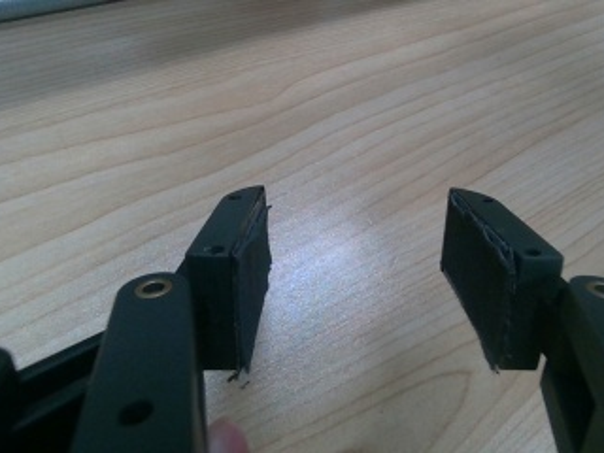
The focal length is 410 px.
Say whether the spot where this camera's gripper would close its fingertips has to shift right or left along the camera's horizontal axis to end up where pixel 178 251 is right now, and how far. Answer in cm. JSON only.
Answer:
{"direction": "left", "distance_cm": 5.0}

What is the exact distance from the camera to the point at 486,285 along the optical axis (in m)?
0.084

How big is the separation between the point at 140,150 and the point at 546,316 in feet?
0.434

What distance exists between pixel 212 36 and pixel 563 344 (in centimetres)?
17.2

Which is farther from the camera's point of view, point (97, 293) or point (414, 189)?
point (414, 189)

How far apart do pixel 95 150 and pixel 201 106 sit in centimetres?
4.0

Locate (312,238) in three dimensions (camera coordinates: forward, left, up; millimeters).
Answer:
(138, -4, -4)

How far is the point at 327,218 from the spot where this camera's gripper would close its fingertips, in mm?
35

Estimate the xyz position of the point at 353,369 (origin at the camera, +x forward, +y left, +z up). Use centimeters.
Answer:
(11.9, -1.5, -4.2)

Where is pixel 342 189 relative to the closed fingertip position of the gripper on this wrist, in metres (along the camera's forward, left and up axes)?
(0.042, -0.003, 0.009)

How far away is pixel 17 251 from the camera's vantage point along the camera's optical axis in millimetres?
125

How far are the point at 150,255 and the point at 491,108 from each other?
0.510 ft

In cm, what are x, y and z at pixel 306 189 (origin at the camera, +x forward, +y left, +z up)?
(14.7, -0.2, 1.3)

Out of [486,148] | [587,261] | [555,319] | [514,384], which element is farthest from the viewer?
[486,148]

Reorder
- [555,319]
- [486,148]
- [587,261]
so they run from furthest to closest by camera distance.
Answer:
[486,148] → [587,261] → [555,319]

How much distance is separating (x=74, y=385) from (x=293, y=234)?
80mm

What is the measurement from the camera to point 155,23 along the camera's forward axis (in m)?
0.177

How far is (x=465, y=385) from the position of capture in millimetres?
120

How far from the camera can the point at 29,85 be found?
154mm

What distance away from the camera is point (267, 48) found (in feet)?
0.588

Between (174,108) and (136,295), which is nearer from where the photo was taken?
(136,295)

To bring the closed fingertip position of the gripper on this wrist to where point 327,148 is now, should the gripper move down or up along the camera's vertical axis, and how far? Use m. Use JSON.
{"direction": "up", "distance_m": 0.025}

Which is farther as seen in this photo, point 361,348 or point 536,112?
point 536,112

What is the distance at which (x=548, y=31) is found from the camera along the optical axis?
0.710ft

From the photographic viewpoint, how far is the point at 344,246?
13.8cm

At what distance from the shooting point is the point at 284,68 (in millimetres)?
175

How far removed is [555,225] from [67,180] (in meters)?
0.176
